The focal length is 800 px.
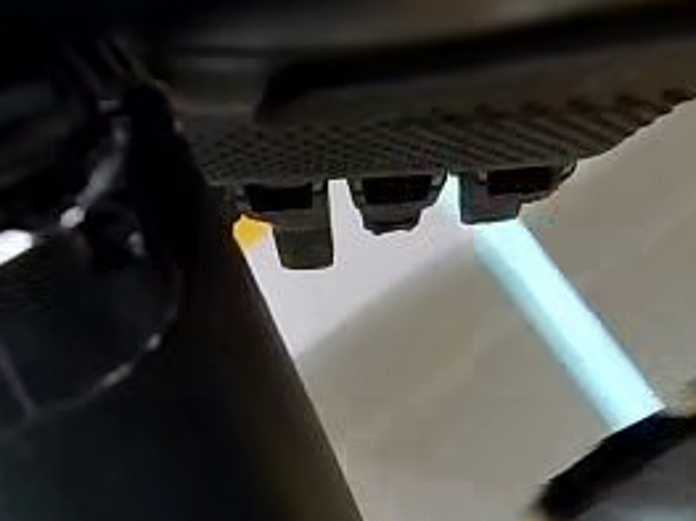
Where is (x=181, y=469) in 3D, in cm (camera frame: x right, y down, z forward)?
(-1.2, 1.5, 5.5)

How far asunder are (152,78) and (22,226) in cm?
1.5

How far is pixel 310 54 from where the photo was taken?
6.0 centimetres

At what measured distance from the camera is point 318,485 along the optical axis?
0.06m

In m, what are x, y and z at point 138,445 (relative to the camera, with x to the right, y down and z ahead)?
(-0.015, 0.013, 0.054)

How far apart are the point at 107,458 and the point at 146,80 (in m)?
0.03

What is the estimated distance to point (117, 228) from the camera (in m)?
0.05

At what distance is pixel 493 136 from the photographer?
79 mm

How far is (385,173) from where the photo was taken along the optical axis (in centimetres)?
8.6

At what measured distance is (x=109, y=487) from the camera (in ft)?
0.18

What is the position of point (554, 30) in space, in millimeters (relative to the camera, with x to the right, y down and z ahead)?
(15, -17, 63)

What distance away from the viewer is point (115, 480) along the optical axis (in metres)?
0.05

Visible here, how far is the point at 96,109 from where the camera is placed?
0.06m

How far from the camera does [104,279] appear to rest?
5.3 centimetres
